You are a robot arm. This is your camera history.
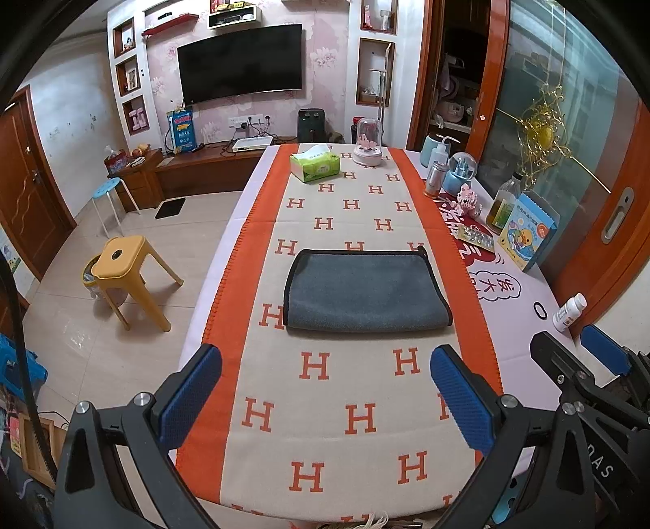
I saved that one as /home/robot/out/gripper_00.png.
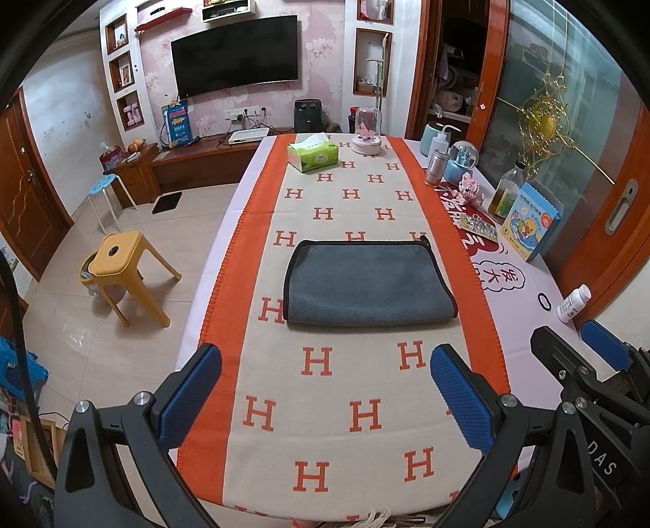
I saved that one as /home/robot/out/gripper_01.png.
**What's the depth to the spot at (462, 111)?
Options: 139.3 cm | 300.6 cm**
139.3 cm

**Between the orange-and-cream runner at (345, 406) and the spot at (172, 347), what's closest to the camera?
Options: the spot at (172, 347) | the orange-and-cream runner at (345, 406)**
the orange-and-cream runner at (345, 406)

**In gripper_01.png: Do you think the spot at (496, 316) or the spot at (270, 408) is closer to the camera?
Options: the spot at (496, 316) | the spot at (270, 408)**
the spot at (270, 408)

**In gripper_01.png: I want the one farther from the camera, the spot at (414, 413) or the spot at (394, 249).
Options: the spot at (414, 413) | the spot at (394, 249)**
the spot at (394, 249)

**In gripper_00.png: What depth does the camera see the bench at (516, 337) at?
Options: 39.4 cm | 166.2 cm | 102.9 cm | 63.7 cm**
39.4 cm

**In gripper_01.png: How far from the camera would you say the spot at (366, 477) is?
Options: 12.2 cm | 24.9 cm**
24.9 cm

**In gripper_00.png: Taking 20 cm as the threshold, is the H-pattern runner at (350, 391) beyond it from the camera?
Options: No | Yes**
Yes

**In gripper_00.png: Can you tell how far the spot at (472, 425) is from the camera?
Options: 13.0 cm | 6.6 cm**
6.6 cm

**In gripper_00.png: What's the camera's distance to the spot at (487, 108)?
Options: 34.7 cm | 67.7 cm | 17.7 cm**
67.7 cm

